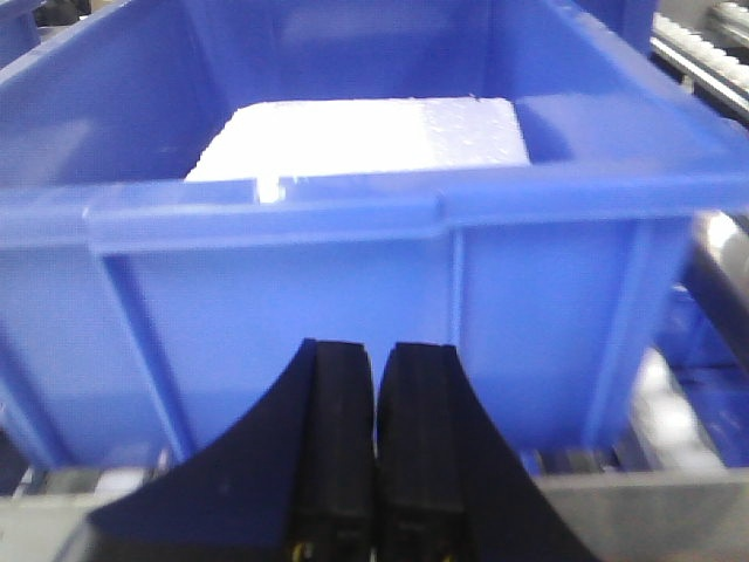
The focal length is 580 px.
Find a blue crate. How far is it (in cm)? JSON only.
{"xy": [350, 211], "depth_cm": 19.0}
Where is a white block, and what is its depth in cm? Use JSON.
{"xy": [363, 136], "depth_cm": 45.3}
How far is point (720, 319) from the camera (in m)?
0.41
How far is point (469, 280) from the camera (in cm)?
23.2
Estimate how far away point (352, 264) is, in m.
0.22
